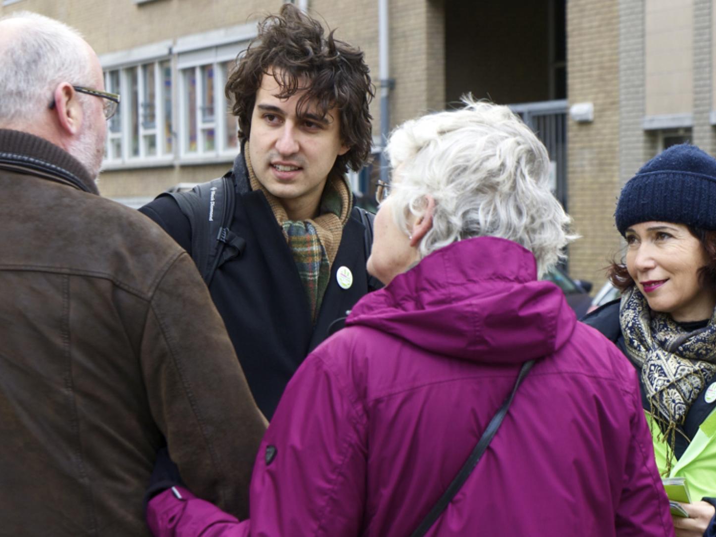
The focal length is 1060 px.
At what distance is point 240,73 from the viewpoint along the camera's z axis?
10.6 ft

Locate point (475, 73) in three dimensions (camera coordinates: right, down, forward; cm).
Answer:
(203, -337, 1835)

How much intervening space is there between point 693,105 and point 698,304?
10.5 meters

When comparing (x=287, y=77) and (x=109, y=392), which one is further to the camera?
(x=287, y=77)

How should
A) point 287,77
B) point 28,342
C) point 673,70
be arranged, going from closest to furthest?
point 28,342, point 287,77, point 673,70

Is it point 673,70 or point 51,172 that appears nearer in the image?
point 51,172

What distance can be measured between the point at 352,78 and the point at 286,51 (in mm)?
227

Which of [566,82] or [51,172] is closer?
[51,172]

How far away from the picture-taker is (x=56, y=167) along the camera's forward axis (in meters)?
2.25

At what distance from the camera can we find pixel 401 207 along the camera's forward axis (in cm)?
206

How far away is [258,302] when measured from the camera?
2.94 m

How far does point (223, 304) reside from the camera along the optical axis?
2.92 m

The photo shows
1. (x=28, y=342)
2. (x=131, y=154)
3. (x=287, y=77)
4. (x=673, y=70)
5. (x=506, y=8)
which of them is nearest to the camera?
(x=28, y=342)

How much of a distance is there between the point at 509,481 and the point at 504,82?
17370 mm

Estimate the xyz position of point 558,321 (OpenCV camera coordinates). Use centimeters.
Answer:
(37, 10, 197)

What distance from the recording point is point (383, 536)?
1.92 m

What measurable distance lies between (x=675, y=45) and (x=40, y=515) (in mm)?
12102

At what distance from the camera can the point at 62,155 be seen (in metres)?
2.27

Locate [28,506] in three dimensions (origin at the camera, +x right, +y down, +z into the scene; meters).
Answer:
(-0.66, 0.48, 2.13)

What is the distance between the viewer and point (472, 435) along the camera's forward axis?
1.89 m

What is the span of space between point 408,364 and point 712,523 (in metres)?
1.01

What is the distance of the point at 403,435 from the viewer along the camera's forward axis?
1880 mm

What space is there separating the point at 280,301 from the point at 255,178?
412 mm
